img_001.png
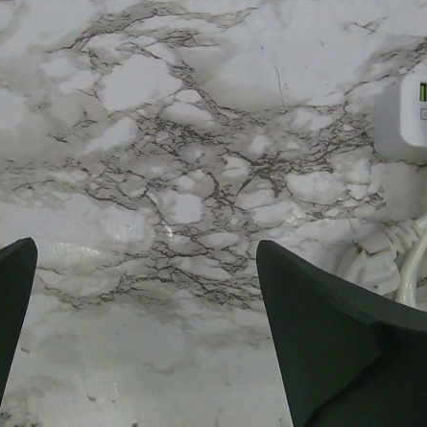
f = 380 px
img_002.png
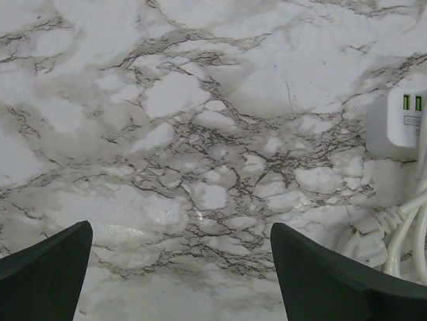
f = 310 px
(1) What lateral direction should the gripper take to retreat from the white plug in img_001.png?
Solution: left
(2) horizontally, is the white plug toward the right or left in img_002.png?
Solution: right
